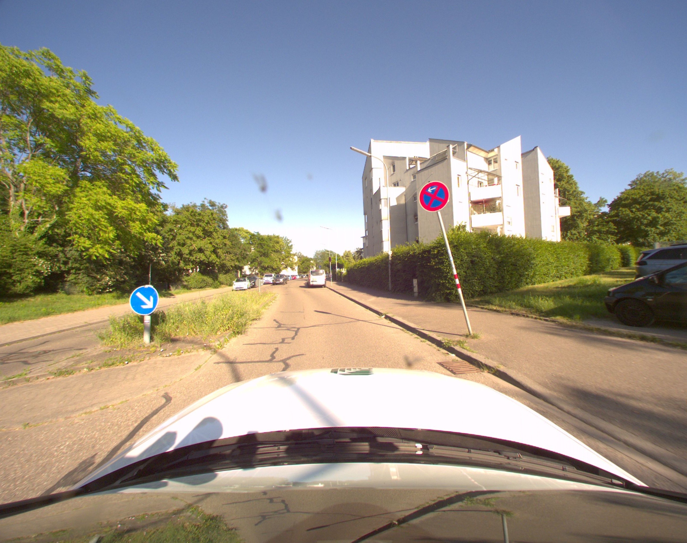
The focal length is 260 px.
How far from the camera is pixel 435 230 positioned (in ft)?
88.0

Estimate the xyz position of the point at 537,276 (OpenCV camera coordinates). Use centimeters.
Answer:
(982, 36, 1335)

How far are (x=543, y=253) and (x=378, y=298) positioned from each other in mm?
9096

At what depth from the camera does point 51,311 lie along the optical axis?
38.7ft

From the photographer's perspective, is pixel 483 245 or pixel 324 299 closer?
pixel 483 245

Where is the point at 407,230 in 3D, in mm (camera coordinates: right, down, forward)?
(7713, -5135, 33423)

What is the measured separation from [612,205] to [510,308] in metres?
63.9

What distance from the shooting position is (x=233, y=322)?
6.42 meters

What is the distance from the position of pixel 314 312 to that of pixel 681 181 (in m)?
84.3

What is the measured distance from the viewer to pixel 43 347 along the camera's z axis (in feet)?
21.6

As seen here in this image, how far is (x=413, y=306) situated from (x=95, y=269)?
20090 millimetres

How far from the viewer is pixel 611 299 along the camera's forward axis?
5.45 meters

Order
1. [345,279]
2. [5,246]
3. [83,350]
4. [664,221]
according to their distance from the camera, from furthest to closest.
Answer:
1. [664,221]
2. [345,279]
3. [5,246]
4. [83,350]

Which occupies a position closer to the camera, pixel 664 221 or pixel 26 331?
pixel 26 331

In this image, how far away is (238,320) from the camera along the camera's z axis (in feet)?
20.5

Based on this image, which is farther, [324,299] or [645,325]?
[324,299]

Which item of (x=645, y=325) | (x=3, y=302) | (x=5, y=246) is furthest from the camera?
(x=5, y=246)

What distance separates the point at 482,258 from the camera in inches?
407

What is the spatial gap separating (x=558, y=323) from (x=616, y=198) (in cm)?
6390

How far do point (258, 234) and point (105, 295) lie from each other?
5152cm

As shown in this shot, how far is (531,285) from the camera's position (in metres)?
13.0

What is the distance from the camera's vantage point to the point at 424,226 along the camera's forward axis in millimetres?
27954

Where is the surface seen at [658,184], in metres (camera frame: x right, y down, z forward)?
(55.36, -14.96, 45.88)
